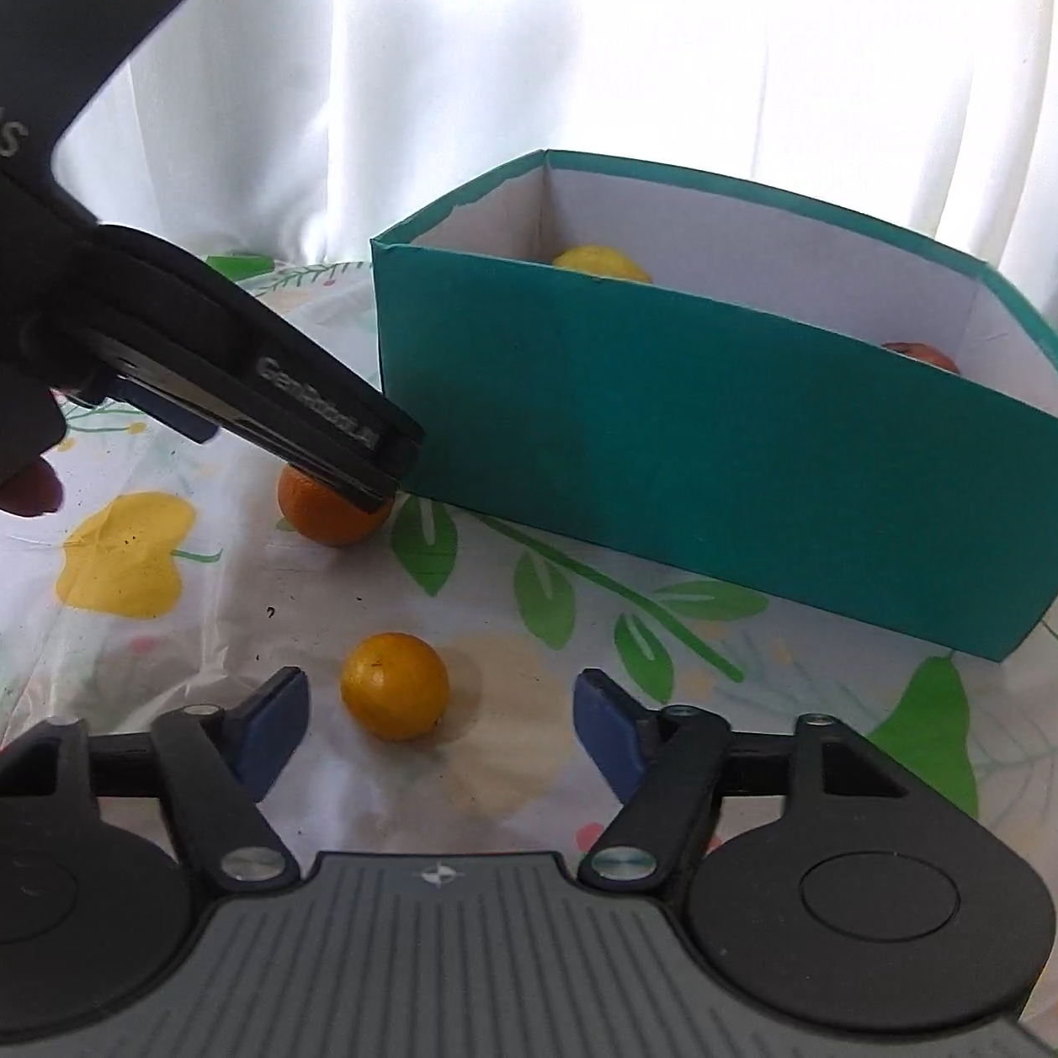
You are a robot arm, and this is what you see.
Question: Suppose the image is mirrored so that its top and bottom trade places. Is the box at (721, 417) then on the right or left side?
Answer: Right

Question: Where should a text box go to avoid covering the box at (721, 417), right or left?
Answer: Left

